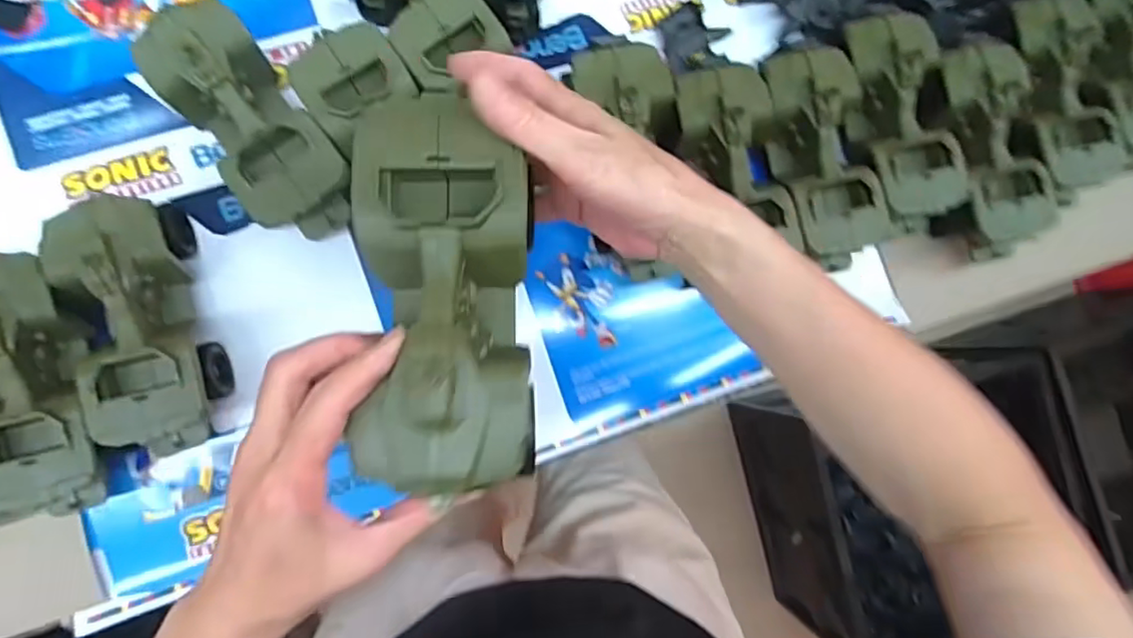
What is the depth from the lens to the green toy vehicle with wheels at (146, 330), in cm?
46.5
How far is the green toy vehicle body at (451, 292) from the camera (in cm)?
28.8
